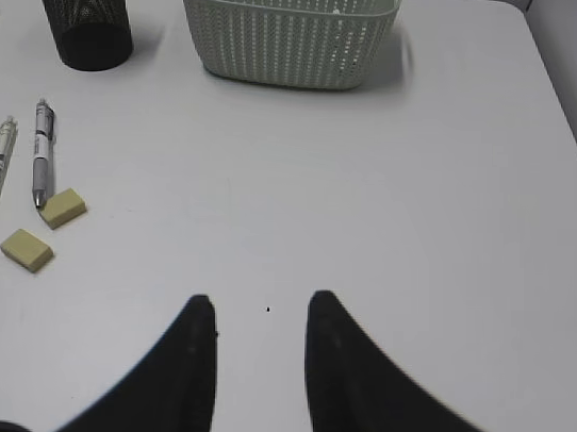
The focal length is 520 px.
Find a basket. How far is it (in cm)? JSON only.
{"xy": [303, 38], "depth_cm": 46.6}
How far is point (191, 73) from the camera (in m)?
0.526
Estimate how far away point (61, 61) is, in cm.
52.8
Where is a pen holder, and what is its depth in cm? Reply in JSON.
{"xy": [88, 19], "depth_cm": 48.8}
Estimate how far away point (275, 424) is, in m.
0.320
